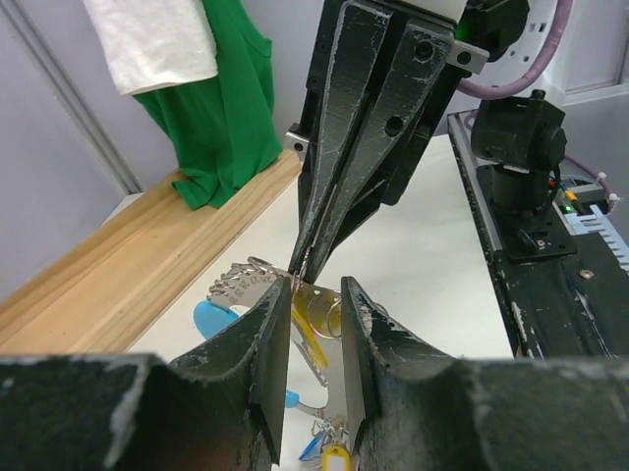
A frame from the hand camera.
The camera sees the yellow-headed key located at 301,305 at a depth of 176 millimeters.
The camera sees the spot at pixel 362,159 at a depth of 172 millimeters.
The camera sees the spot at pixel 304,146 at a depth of 229 millimeters.
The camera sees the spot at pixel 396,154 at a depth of 197 millimeters.
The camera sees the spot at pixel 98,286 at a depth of 604 millimeters.
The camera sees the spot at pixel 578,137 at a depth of 578 millimeters.
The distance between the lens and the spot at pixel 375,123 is 171 millimeters.
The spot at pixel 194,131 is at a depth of 691 millimeters.
